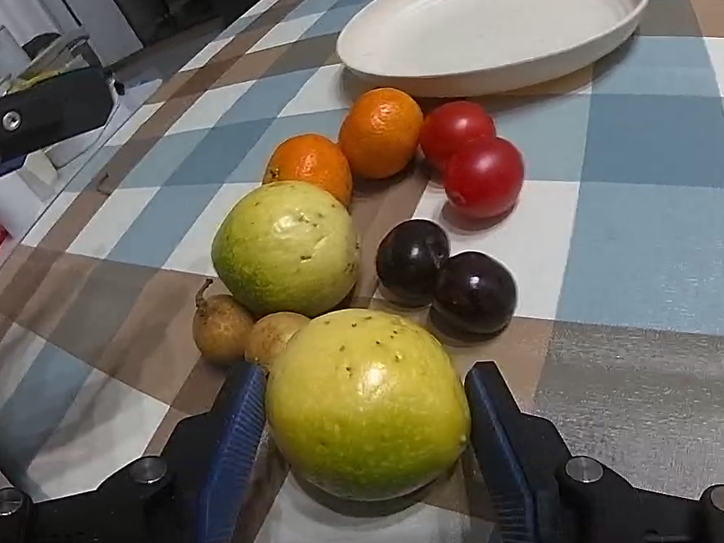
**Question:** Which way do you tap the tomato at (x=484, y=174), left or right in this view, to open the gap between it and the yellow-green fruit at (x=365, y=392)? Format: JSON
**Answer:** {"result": "right"}

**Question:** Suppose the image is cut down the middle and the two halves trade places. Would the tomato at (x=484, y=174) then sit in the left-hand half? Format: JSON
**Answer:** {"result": "yes"}

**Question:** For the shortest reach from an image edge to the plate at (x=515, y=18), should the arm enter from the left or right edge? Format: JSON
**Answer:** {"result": "right"}

